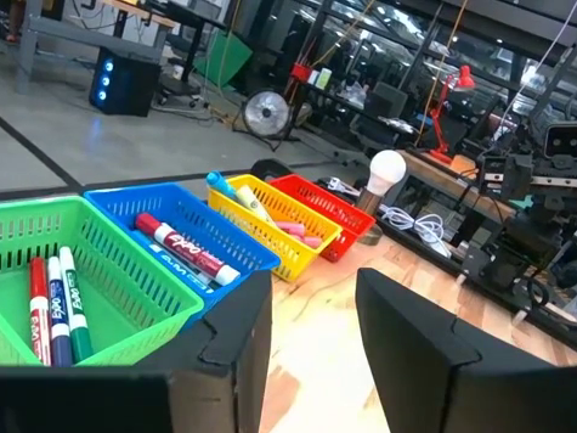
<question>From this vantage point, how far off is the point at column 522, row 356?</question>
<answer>Approximately 0.2 feet</answer>
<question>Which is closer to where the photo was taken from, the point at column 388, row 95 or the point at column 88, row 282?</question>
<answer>The point at column 88, row 282</answer>
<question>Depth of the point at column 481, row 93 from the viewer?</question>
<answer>Approximately 14.0 feet</answer>
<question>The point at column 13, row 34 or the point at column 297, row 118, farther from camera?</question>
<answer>The point at column 297, row 118</answer>
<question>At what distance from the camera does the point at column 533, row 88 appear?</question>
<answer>Approximately 13.9 feet</answer>
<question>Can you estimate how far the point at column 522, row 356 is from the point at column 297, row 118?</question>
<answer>Approximately 16.1 feet</answer>
